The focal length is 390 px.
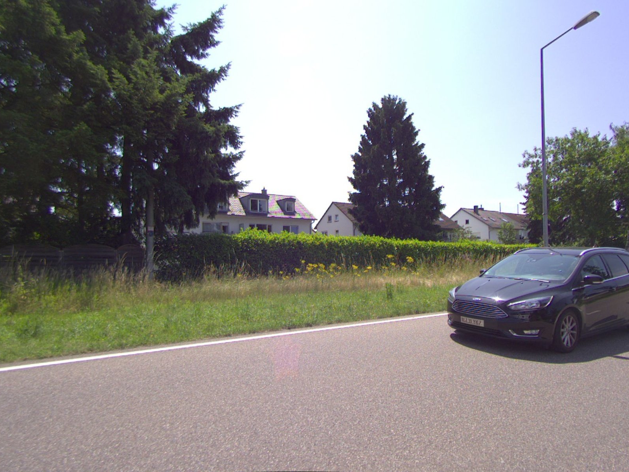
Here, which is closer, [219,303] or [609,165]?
[219,303]

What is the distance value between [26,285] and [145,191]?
21.8ft

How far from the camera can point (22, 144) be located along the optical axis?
34.5ft

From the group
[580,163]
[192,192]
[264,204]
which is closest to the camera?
[192,192]

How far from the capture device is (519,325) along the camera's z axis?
695 centimetres

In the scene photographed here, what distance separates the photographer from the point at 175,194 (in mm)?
13882

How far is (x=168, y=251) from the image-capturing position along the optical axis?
53.8 ft

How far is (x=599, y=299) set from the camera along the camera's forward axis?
6292 mm

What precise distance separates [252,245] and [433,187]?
22079 mm

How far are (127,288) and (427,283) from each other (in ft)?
31.5

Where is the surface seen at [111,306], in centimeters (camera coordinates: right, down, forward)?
(-451, 151, 842)

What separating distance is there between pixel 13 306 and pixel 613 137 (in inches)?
1449

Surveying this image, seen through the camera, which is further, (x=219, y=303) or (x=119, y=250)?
(x=119, y=250)

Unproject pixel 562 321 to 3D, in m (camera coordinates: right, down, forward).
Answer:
(3.72, 1.23, 5.97)

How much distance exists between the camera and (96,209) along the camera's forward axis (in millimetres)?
13155

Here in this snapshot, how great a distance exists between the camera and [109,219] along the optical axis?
60.4 ft

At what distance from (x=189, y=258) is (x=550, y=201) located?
108 ft

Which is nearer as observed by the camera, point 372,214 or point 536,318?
point 536,318

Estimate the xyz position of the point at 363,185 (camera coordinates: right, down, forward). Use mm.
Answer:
(4381, -4424, 35143)

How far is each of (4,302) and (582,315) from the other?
10631 mm

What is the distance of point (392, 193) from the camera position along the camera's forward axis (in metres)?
33.4

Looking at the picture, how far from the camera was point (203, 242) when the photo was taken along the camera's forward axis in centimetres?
1694

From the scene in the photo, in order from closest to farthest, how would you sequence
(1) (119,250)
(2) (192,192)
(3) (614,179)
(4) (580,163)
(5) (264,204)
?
(1) (119,250) → (2) (192,192) → (3) (614,179) → (4) (580,163) → (5) (264,204)
